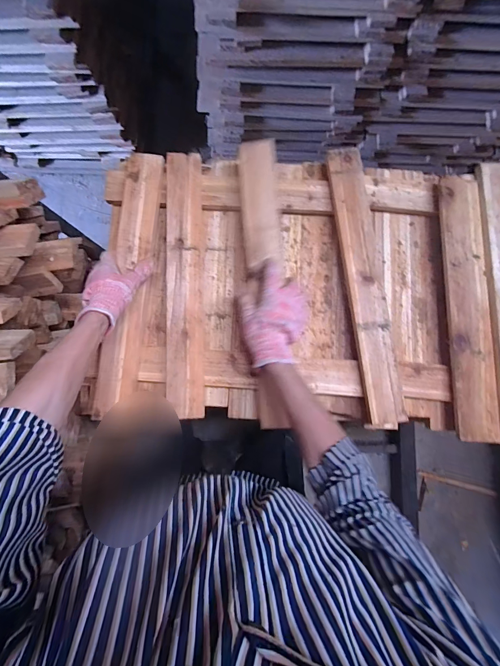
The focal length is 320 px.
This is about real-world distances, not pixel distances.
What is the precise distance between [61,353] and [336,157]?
58.5 centimetres

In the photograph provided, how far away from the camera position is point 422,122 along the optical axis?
3.448ft

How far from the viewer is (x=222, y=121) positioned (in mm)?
971

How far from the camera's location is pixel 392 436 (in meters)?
1.47

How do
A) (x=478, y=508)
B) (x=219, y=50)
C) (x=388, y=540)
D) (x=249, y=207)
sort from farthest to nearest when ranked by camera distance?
(x=478, y=508) → (x=219, y=50) → (x=249, y=207) → (x=388, y=540)

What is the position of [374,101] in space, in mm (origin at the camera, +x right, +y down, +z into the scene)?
(389, -722, 929)

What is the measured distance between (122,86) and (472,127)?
130.7 cm

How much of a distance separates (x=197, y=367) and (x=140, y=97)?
55.34 inches

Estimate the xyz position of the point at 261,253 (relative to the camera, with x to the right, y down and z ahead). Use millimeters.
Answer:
(20, -144, 556)

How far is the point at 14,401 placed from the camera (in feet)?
1.11

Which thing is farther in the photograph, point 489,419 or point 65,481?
point 65,481

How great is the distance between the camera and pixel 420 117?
102.2 centimetres

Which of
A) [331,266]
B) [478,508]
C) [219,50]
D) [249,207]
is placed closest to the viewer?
[249,207]

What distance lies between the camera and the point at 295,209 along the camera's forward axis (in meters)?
0.62

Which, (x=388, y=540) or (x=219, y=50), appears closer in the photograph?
(x=388, y=540)

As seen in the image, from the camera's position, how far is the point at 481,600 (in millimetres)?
1538

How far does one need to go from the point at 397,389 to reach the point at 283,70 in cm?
86.9

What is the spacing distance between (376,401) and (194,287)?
37.7 centimetres

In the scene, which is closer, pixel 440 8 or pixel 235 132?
pixel 440 8

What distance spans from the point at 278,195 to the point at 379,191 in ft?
0.68

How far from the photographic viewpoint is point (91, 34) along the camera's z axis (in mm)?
901

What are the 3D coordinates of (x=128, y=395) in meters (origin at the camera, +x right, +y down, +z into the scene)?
(-0.206, 0.103, 0.560)

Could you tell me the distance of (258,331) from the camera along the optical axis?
0.49m
